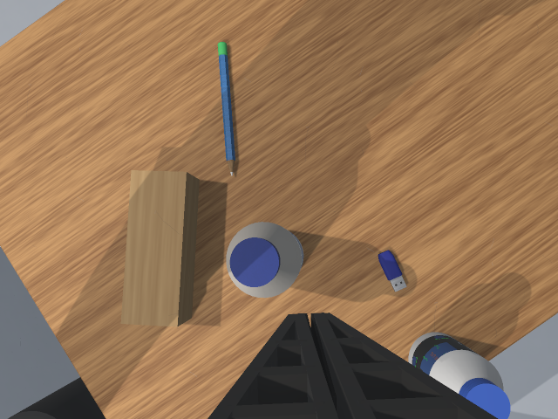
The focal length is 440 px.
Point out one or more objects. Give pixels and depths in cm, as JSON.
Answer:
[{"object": "plug", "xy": [391, 270], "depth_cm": 41.6}, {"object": "pencil", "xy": [227, 106], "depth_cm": 44.1}, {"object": "bottle", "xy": [264, 259], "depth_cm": 26.6}, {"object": "block", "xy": [160, 248], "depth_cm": 39.5}]

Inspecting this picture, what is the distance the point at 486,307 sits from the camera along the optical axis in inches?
16.35

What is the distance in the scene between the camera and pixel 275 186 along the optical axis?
43.9 cm

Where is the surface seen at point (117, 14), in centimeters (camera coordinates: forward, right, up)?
(46.7, -17.2, 20.7)

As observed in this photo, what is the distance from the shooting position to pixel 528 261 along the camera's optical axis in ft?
1.36

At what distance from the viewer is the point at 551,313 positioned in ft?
1.35

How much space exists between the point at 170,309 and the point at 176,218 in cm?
8.1

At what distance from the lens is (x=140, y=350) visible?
1.429ft

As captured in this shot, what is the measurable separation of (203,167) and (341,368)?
38.8 centimetres

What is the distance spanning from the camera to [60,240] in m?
0.45

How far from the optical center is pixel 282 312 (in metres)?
0.43

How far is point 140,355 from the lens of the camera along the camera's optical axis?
43.5cm

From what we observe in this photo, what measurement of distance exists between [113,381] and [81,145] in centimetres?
24.2

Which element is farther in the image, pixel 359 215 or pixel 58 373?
pixel 58 373

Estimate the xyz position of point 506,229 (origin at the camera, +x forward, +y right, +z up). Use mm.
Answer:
(420, 218, -19)

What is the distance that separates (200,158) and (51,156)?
15.8 cm

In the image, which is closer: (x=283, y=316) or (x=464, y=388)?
(x=464, y=388)
